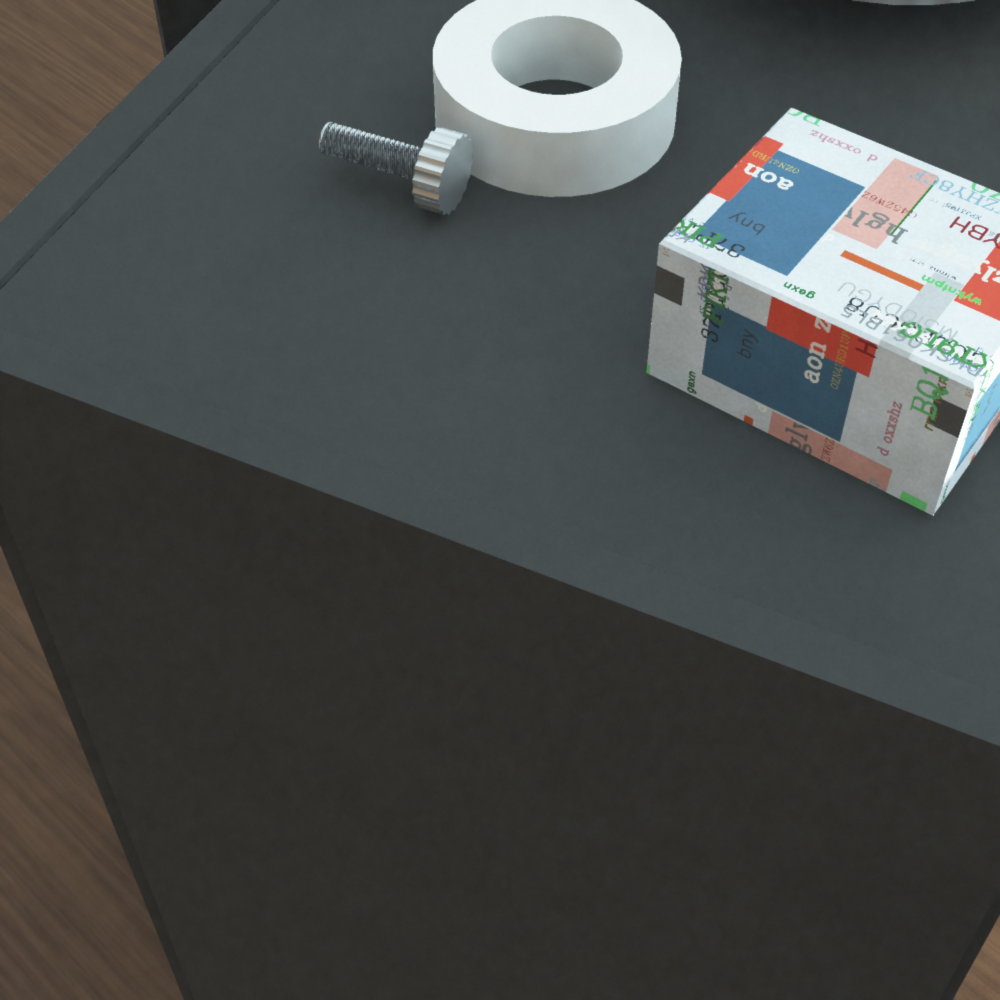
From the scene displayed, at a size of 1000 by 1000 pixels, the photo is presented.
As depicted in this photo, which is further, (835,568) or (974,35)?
(974,35)

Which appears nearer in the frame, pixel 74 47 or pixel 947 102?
pixel 947 102

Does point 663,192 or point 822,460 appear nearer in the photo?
point 822,460

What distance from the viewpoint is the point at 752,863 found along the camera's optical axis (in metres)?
0.358

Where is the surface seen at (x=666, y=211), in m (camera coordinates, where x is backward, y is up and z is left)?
(-0.379, 0.068, -0.039)

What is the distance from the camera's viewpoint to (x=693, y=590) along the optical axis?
0.309m

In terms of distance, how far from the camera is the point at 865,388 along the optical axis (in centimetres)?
30.8

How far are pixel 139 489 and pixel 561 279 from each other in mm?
106

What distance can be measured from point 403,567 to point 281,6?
0.600ft

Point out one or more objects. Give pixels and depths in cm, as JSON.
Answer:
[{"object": "box", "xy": [840, 306], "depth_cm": 30.4}, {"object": "bolt", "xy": [425, 166], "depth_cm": 36.6}]

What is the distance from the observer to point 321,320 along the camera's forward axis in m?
0.357

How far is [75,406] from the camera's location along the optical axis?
344 millimetres

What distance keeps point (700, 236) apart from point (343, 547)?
0.321 feet

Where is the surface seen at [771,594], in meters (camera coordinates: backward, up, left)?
(-0.309, -0.018, -0.052)

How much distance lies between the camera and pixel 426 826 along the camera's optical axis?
42.0 cm

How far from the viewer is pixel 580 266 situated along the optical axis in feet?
1.206

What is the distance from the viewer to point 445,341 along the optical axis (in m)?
0.352

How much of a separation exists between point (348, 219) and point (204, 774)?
175 millimetres
